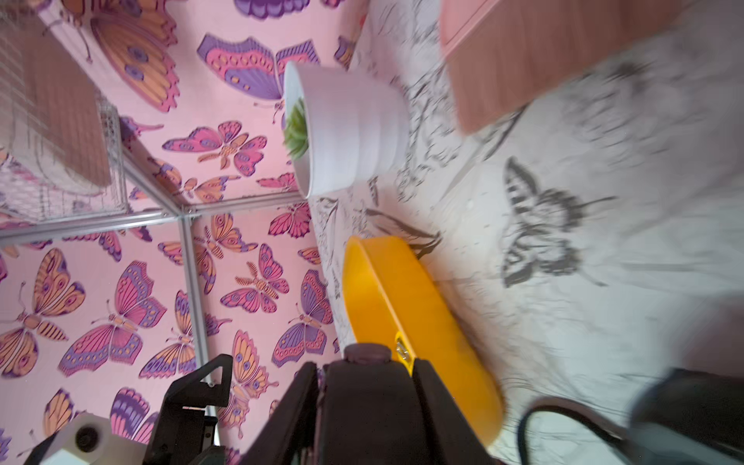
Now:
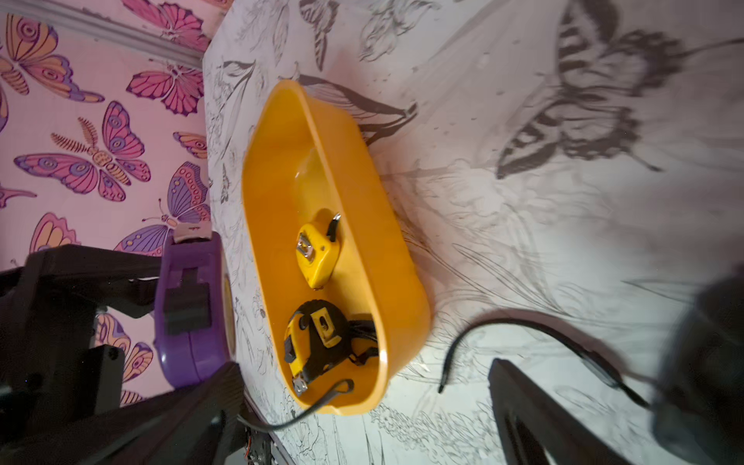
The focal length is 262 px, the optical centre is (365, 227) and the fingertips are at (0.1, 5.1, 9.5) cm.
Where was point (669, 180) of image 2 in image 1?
[612, 293]
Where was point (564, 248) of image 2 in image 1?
[568, 344]
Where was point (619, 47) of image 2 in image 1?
[544, 199]
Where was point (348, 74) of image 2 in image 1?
[394, 209]
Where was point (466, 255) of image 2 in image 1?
[506, 348]
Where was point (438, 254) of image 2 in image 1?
[487, 346]
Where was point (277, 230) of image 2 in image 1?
[374, 330]
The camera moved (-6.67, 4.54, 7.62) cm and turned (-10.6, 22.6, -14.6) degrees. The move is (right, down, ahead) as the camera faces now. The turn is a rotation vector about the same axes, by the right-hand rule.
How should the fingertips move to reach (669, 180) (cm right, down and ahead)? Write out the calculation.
Match in image 1: (612, 293)
Lens distortion: small
With the camera's turn undone = (612, 293) rotated by (10.6, -22.6, 14.6) degrees = (448, 269)
Disparity in x = 448 - 669 = -221 px
Pixels from centre = 448 - 365 = 83 px
Depth = (focal length · move right - pixels from centre · move ahead) / disparity = (262 · (-6.67) - 83 · 7.62) / (-221) = (-1747.54 - 632.46) / (-221) = -2380 / (-221) = 10.8 cm
Right of the camera ≈ 12.6 cm
Down from the camera ≈ -1.8 cm
Offset = (right, down, depth) - fingertips = (12.6, -1.8, 10.8) - (0.1, 5.1, 9.5) = (12.5, -6.9, 1.3) cm
Would the fingertips close on that exact spot? no
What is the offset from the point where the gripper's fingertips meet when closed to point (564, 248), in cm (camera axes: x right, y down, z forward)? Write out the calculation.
Match in image 1: (568, 344)
Lens distortion: small
With the camera's turn undone = (568, 344) rotated by (10.6, -22.6, 14.6) degrees = (408, 301)
Disparity in x = 408 - 564 = -156 px
Pixels from centre = 408 - 365 = 43 px
Depth = (focal length · move right - pixels from centre · move ahead) / disparity = (262 · (-6.67) - 43 · 7.62) / (-156) = (-1747.54 - 327.66) / (-156) = -2075.2 / (-156) = 13.3 cm
Right of the camera = (x - centre x) · depth / focal length = (564 - 365) · 13.3 / 262 = 10.1 cm
Down from the camera = (y - centre y) · depth / focal length = (248 - 227) · 13.3 / 262 = 1.1 cm
Offset = (right, down, depth) - fingertips = (10.1, 1.1, 13.3) - (0.1, 5.1, 9.5) = (10.0, -4.0, 3.8) cm
Would the fingertips close on that exact spot? no
